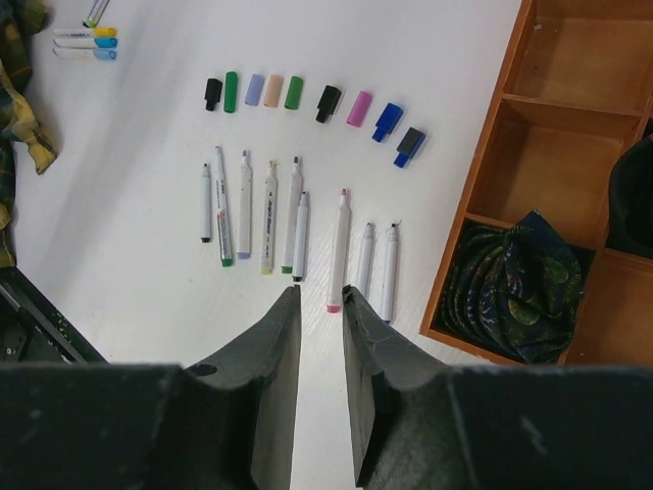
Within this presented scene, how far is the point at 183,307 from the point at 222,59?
0.276 meters

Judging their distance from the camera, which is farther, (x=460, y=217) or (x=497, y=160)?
(x=497, y=160)

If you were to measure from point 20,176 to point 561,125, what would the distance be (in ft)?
2.271

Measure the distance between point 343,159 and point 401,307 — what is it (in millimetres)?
143

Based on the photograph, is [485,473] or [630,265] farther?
[630,265]

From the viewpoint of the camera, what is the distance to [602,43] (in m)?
0.284

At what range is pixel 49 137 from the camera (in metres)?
0.561

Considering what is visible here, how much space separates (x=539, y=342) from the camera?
23.6 centimetres

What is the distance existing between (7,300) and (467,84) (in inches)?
26.19

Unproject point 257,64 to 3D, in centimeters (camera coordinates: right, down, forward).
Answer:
(-7.2, -19.0, 41.5)

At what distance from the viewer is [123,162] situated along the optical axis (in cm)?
49.3

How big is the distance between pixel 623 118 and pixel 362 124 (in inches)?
7.64

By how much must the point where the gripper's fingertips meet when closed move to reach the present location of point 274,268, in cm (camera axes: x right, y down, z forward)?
(-4.8, 0.5, 24.0)

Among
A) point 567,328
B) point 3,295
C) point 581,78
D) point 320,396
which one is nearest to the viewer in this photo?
point 567,328

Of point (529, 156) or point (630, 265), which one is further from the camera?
point (529, 156)

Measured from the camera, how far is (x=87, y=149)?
525mm

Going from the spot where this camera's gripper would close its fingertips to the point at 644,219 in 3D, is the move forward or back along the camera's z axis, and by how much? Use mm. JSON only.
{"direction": "forward", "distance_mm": 65}

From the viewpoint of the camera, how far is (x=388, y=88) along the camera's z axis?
0.353 meters

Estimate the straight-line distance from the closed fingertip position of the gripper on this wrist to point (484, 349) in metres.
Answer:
0.163

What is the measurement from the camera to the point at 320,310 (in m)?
0.366

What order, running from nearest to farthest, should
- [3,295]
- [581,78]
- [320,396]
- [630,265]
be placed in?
[630,265] → [581,78] → [320,396] → [3,295]

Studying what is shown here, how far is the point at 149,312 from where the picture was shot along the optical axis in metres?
0.457

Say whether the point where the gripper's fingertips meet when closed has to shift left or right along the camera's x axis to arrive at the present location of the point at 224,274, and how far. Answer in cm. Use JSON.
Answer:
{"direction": "left", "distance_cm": 10.4}

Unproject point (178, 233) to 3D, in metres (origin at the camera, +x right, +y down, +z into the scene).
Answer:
(-0.167, -0.015, 0.446)

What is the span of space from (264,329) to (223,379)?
0.105 ft

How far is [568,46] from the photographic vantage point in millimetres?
293

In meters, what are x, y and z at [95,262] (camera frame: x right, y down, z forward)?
(-0.294, 0.021, 0.503)
